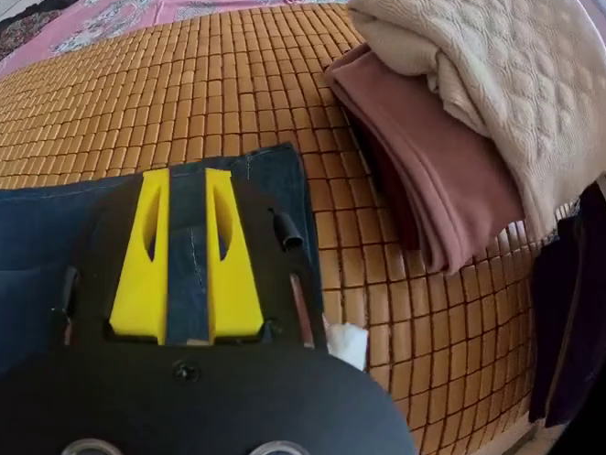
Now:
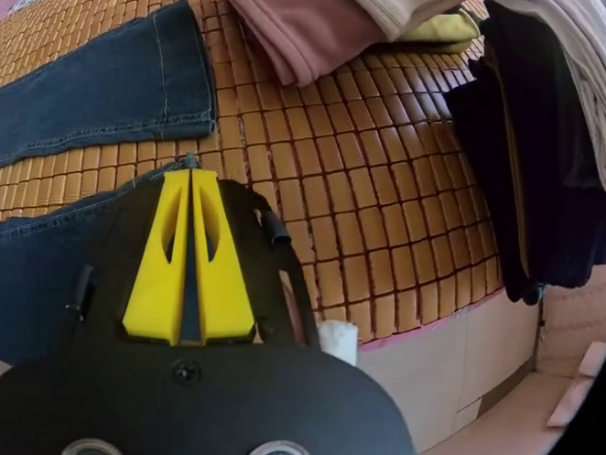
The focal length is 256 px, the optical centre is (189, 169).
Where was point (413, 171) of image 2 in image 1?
[498, 338]
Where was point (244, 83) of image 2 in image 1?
[372, 244]
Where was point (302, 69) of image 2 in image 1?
[456, 266]
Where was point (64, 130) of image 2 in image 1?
hidden
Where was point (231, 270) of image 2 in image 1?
moved
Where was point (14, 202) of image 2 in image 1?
hidden
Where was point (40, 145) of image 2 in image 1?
hidden
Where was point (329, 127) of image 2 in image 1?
[445, 302]
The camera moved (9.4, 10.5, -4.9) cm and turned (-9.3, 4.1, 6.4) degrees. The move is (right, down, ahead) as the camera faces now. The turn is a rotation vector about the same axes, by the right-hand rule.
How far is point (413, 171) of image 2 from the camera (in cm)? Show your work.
In image 1: (498, 338)
Lens distortion: too large to triangulate
Estimated depth ≈ 17.7 cm
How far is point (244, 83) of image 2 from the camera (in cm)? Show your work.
In image 1: (372, 244)
Lens distortion: too large to triangulate
Estimated depth ≈ 25.5 cm
